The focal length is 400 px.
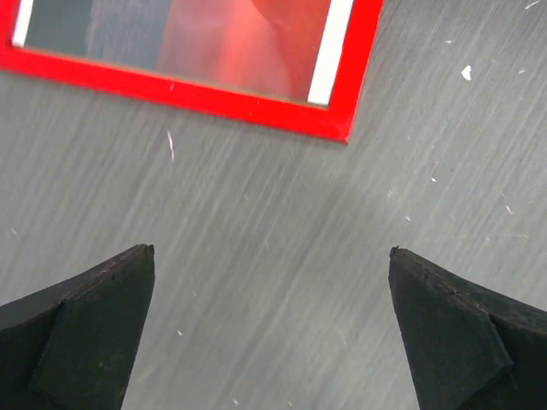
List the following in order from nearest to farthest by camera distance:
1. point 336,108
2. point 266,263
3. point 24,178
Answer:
1. point 336,108
2. point 266,263
3. point 24,178

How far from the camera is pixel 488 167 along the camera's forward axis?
28.9 centimetres

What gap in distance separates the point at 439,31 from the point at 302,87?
0.363 ft

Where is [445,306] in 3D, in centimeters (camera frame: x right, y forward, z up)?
(4.3, 9.9, -2.6)

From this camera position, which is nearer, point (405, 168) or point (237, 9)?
point (405, 168)

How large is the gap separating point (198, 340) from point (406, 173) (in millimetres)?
217

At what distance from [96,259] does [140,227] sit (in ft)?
0.171

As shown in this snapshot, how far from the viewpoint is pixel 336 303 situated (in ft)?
1.019

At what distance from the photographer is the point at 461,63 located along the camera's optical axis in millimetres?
293

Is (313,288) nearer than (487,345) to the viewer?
No

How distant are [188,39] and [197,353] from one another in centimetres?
26.4

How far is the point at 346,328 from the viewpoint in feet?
1.013

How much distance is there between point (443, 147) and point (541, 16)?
0.116 meters

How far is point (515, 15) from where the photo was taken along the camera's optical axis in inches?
11.25

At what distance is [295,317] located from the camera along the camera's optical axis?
317 millimetres

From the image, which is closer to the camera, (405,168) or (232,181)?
(405,168)

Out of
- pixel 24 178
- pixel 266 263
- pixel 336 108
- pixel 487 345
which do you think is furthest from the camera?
pixel 24 178

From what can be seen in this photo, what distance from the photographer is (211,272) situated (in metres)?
0.331

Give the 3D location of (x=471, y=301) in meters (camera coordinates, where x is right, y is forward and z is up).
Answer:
(0.045, 0.090, -0.022)

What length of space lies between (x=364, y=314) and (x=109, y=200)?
236mm

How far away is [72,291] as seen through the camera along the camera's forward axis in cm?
9.7

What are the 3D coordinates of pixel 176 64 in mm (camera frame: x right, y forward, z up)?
(-81, 335, 118)

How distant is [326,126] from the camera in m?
0.300
